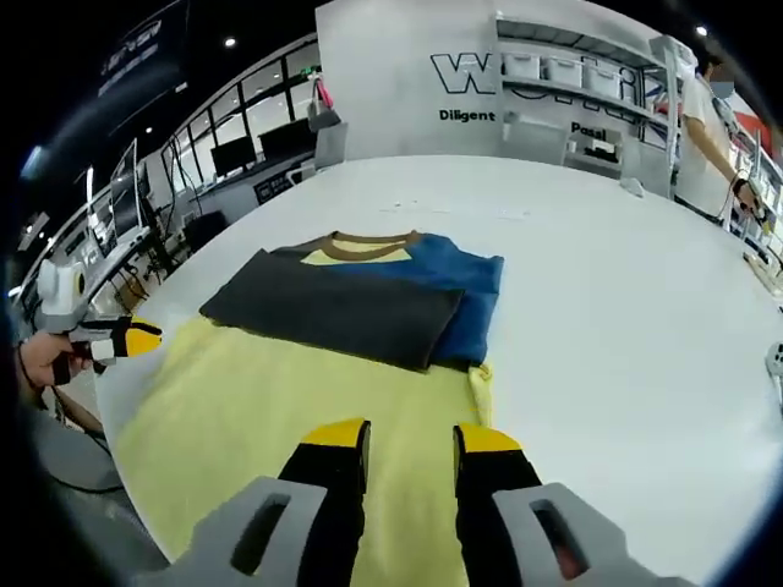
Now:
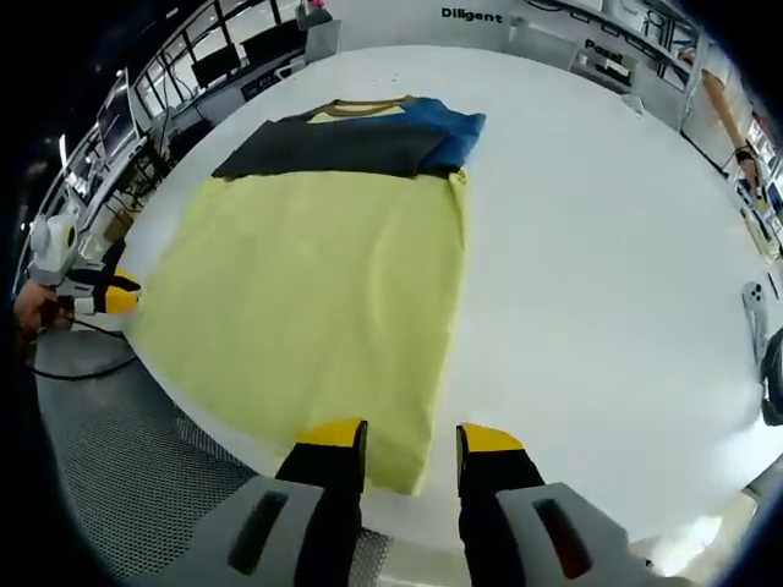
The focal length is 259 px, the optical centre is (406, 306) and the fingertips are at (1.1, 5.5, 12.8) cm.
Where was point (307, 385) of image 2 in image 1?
out of view
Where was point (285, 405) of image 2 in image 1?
out of view
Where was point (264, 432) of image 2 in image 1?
out of view
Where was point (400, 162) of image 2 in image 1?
[409, 347]
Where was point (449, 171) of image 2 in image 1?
[469, 365]
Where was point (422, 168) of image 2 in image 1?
[435, 357]
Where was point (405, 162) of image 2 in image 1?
[414, 348]
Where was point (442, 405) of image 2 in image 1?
out of view
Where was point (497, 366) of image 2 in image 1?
out of view
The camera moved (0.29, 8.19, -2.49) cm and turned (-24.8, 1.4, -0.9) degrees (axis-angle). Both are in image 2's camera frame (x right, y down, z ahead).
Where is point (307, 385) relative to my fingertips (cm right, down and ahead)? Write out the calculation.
Same point in image 1: out of view, so can't triangulate
Depth ≈ 14.8 cm
Right of the camera ≈ -6.2 cm
Down from the camera ≈ 5.0 cm
From the fingertips = (right, down, depth) - fingertips = (-6.2, 5.0, 14.8) - (1.1, 5.5, 12.8) = (-7.3, -0.5, 2.0) cm
Between the fingers? no
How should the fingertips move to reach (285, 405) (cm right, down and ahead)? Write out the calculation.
Same point in image 1: out of view, so can't triangulate
Depth ≈ 14.3 cm
Right of the camera ≈ -7.7 cm
Down from the camera ≈ 6.3 cm
From the fingertips = (right, down, depth) - fingertips = (-7.7, 6.3, 14.3) - (1.1, 5.5, 12.8) = (-8.8, 0.8, 1.5) cm
Between the fingers? no
